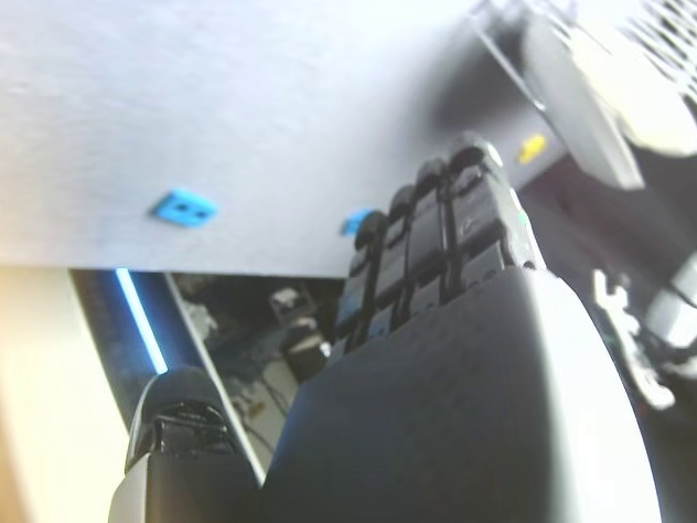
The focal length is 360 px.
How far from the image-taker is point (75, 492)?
1.288ft

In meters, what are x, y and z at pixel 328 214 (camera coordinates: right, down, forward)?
(-0.025, -0.059, 0.465)

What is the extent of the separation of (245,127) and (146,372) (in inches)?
15.72

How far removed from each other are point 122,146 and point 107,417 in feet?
1.20

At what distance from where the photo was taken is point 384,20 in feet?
0.88

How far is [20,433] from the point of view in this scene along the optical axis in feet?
1.31

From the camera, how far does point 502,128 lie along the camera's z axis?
0.55m

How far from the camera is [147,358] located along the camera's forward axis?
0.53 metres

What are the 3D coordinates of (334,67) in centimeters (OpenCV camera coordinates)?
(-1.0, -14.6, 28.2)

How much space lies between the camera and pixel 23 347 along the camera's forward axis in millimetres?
452

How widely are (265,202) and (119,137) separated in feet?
0.49

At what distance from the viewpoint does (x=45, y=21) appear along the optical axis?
0.17 m

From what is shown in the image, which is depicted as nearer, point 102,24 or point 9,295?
point 102,24

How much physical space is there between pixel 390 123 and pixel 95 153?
0.840 feet

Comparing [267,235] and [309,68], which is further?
[267,235]

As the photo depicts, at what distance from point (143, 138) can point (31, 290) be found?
401mm

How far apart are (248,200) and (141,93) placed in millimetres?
144

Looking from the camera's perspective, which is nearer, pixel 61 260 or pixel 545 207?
pixel 61 260

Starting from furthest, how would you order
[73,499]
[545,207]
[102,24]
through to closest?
[545,207], [73,499], [102,24]

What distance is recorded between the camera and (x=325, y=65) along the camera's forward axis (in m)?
0.28

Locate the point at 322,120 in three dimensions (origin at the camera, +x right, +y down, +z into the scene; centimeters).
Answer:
(-2.2, -12.2, 32.3)

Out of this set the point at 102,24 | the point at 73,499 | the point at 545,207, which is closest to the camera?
the point at 102,24

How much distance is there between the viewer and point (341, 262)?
62.5 centimetres
